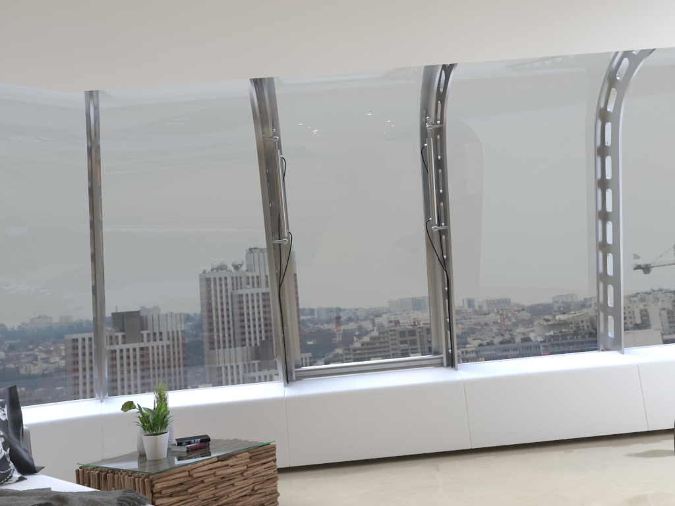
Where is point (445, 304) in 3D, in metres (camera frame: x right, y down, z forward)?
(1.00, 0.48, 5.44)

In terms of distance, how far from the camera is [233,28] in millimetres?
3393

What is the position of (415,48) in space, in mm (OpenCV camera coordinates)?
(513, -1344, 3837)

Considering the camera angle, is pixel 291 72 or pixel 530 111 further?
pixel 530 111

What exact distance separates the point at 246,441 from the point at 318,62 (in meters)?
2.65

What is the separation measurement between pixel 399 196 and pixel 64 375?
3.42 m

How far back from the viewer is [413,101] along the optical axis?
16.7 feet

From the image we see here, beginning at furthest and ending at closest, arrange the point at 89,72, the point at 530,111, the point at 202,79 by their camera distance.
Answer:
the point at 530,111
the point at 202,79
the point at 89,72

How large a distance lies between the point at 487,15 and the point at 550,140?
2136mm

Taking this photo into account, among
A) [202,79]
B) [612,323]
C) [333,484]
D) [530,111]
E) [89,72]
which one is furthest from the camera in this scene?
[612,323]

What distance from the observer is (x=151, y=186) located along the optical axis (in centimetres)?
521

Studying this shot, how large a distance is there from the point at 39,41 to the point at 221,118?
1.84 metres

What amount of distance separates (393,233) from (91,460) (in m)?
3.05

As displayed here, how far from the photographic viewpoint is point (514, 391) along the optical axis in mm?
5035

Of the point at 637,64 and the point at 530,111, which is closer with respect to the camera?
the point at 637,64

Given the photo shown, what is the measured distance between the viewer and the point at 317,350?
5486 millimetres

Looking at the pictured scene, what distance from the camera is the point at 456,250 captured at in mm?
5428

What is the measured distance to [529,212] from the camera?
213 inches

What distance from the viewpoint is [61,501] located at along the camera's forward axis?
247cm

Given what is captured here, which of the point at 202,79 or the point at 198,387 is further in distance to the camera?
the point at 198,387

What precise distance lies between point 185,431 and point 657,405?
4048 mm

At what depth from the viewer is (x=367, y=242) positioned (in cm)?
538

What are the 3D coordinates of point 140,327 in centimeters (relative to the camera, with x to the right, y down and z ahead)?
(-181, 69, 537)
